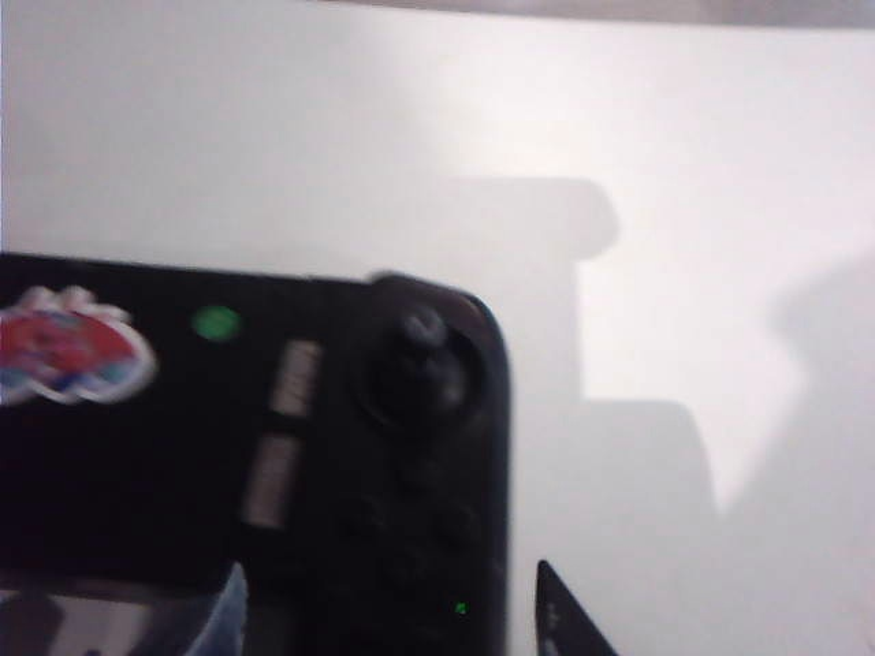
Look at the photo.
[request] Seen from the camera, in which direction would pushing the reddish sticker at x=71, y=349 sideways never bring it nearer to the remote control at x=302, y=429: left or right?
[reply] left
[request] In the camera's image, would moving the reddish sticker at x=71, y=349 straight to the left head it toward the remote control at x=302, y=429?
[reply] no
